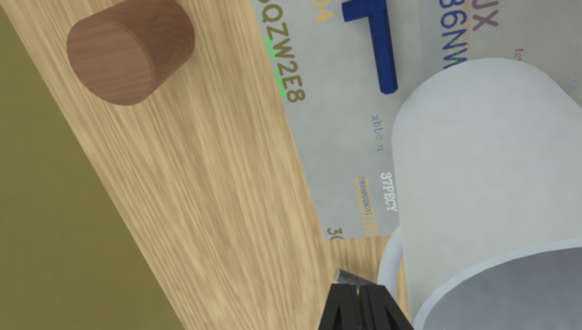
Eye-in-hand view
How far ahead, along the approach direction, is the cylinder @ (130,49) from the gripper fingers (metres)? 0.076 metres ahead.
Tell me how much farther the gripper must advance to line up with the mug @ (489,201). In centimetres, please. 1.3 centimetres forward.
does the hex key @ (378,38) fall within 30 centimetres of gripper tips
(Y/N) Y
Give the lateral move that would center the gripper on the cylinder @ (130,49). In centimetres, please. Close to 8.4 centimetres left.
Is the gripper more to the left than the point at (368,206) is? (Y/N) Y
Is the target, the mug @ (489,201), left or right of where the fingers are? Pretty sure it's right.
